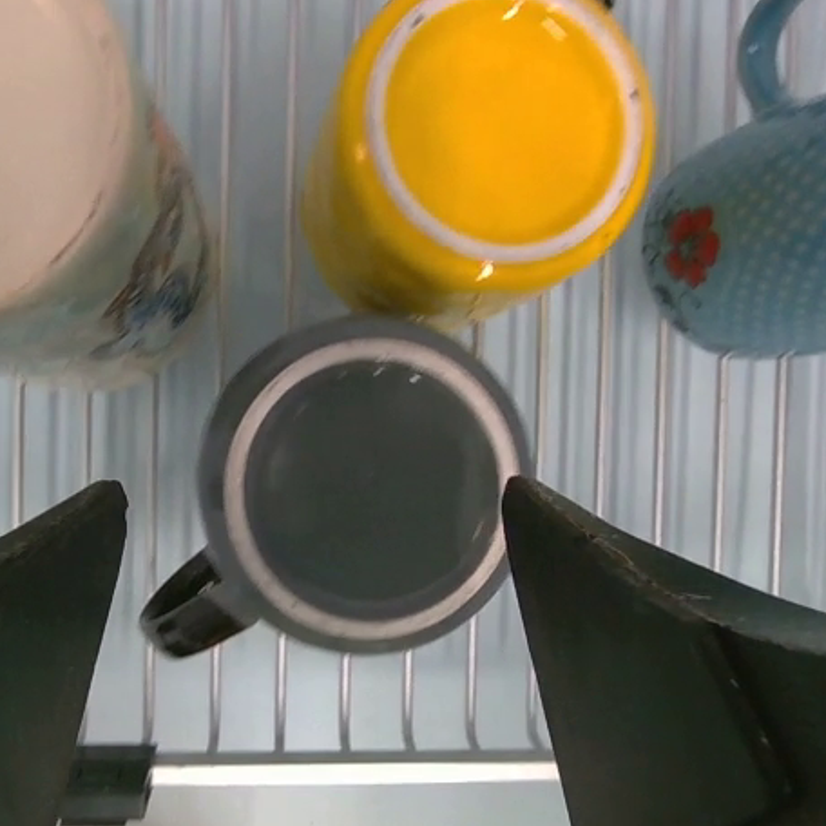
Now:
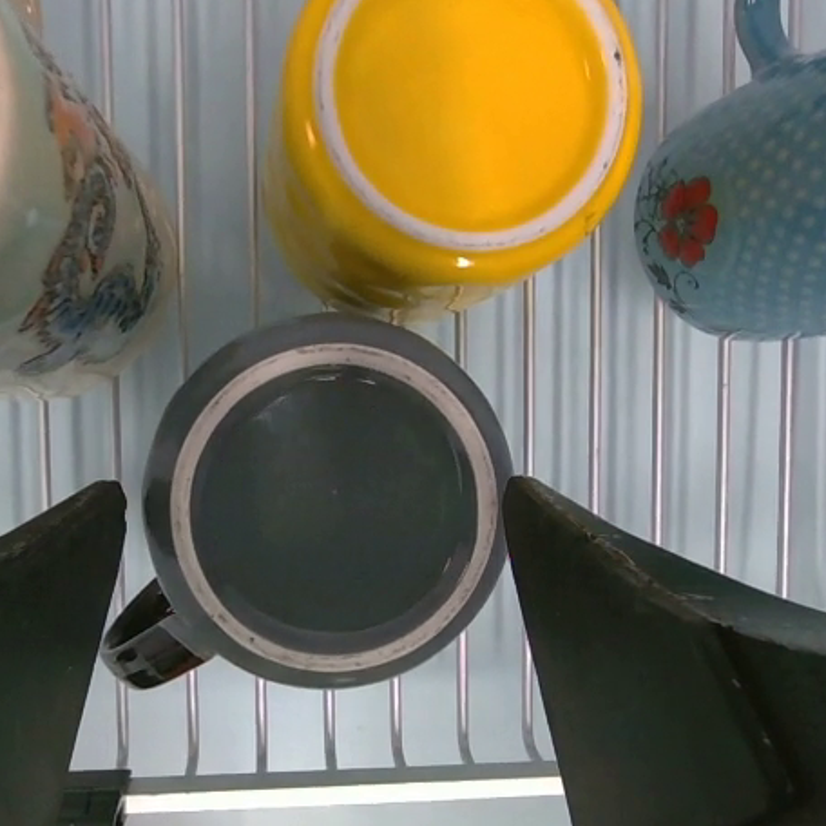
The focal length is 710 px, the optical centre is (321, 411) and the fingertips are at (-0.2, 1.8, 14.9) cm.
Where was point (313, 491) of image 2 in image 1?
[353, 473]
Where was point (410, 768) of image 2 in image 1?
[419, 752]
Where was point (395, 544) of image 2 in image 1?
[426, 523]
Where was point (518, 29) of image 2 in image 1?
[548, 69]
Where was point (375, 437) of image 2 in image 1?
[410, 426]
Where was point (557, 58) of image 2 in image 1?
[581, 95]
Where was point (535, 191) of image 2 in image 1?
[557, 211]
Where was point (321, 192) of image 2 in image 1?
[367, 203]
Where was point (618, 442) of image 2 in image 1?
[621, 449]
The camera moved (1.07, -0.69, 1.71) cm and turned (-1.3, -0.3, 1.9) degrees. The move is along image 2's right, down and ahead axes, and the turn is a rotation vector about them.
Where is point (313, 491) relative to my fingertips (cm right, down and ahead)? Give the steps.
In image 1: (353, 473)
Lens distortion: small
Corrected for the turn = (353, 473) rotated by (1.3, 0.3, -1.9) degrees = (358, 456)
Shift in x = 358 − 313 = 45 px
Pixels from centre = 358 − 321 = 37 px
Depth = (focal length × move right − pixels from centre × move ahead) / shift = (710 × 1.07 − 37 × 1.71) / 45 = (759.7 − 63.27) / 45 = 696.43 / 45 = 15.5 cm
Right of the camera = (x − centre x) × depth / focal length = (313 − 321) × 15.5 / 710 = -0.2 cm
Down from the camera = (y − centre y) × depth / focal length = (491 − 411) × 15.5 / 710 = 1.7 cm
From the fingertips = (right, down, depth) − fingertips = (-0.2, 1.7, 15.5) − (-0.2, 1.8, 14.9) = (0.0, -0.1, 0.6) cm
Is that point where the fingertips would close? yes
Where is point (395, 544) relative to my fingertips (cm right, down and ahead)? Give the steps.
In image 1: (426, 523)
Lens distortion: small
Corrected for the turn = (426, 523) rotated by (1.3, 0.3, -1.9) degrees = (433, 503)
Shift in y = 503 − 544 = -41 px
Pixels from centre = 503 − 411 = 92 px
Depth = (focal length × move down − pixels from centre × move ahead) / shift = (710 × (-0.69) − 92 × 1.71) / (-41) = (-489.9 − 157.32) / (-41) = -647.22 / (-41) = 15.8 cm
Right of the camera = (x − centre x) × depth / focal length = (395 − 321) × 15.8 / 710 = 1.6 cm
Down from the camera = (y − centre y) × depth / focal length = (544 − 411) × 15.8 / 710 = 3.0 cm
From the fingertips = (right, down, depth) − fingertips = (1.6, 3.0, 15.8) − (-0.2, 1.8, 14.9) = (1.8, 1.2, 0.9) cm
Is that point where the fingertips would close? maybe
